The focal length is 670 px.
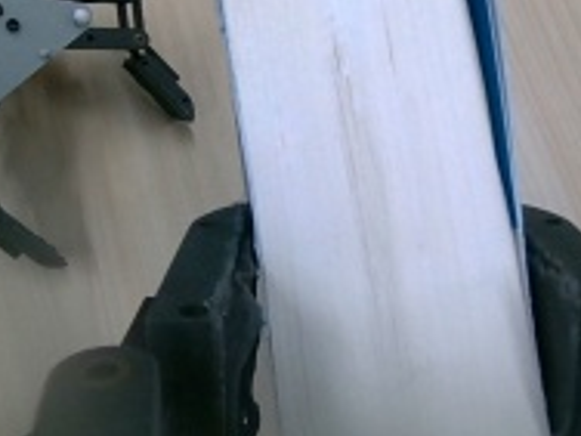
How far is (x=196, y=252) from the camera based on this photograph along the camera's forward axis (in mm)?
89

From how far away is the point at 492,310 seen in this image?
8.3 cm

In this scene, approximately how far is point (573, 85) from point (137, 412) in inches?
13.34

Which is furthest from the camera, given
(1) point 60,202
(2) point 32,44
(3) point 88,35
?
(1) point 60,202

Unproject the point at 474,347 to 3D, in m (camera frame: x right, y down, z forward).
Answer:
(0.023, 0.016, 0.083)

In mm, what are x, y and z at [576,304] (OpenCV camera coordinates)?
(33, 10, 77)

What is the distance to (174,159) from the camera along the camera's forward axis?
353 millimetres

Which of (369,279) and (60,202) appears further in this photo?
(60,202)

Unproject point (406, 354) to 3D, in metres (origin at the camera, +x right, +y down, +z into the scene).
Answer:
(0.015, 0.017, 0.084)

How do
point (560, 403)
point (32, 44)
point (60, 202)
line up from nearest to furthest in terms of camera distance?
point (560, 403) → point (32, 44) → point (60, 202)

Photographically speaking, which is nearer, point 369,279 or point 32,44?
point 369,279

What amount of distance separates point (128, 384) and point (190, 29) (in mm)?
333

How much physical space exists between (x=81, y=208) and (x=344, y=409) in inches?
11.39

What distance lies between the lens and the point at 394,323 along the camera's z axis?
0.278 feet

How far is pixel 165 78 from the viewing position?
0.331 metres

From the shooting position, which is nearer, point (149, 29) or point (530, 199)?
point (530, 199)

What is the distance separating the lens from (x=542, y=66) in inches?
13.82

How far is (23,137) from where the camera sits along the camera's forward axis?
14.24 inches

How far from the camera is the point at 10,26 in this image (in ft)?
0.796

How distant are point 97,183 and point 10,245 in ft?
0.191

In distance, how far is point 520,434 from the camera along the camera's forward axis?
0.262ft

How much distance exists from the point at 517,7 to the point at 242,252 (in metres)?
0.323
